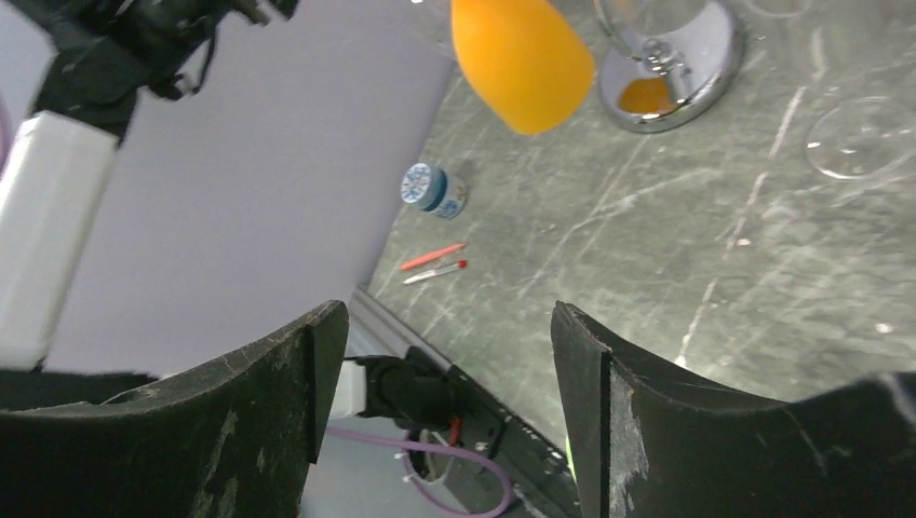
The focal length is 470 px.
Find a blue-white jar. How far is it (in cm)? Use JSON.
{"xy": [433, 191], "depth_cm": 63.2}
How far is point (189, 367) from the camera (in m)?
0.677
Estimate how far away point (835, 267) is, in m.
0.353
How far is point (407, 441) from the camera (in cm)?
60.8
